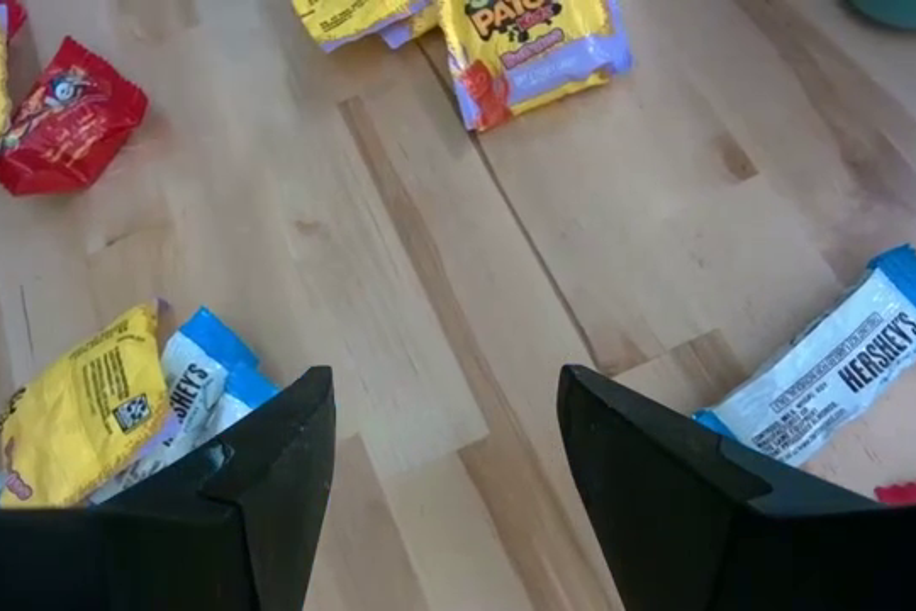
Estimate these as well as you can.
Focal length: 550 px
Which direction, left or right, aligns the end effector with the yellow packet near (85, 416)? Left.
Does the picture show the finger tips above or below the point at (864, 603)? Above.
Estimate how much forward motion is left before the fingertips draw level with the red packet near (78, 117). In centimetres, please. 16.7 centimetres.
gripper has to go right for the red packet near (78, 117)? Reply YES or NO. NO.
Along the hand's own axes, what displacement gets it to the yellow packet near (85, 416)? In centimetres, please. 12.3 centimetres to the left, then 4.8 centimetres down, then 6.8 centimetres forward.
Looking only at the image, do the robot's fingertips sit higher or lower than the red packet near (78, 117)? Lower.
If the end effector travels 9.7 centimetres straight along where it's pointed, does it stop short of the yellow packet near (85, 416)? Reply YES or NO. NO.
